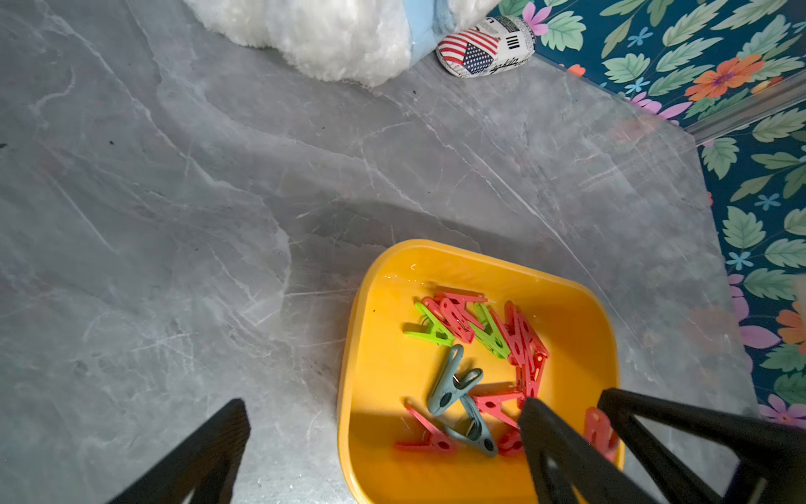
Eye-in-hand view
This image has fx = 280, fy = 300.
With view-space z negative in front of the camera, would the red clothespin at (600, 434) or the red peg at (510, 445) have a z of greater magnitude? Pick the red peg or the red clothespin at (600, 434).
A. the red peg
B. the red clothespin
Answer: A
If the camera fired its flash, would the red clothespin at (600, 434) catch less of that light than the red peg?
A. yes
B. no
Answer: B
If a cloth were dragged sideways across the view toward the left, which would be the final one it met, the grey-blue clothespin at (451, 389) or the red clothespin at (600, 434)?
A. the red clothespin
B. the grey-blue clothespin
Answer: B
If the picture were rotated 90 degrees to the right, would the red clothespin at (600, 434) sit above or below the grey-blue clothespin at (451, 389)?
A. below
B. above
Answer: A
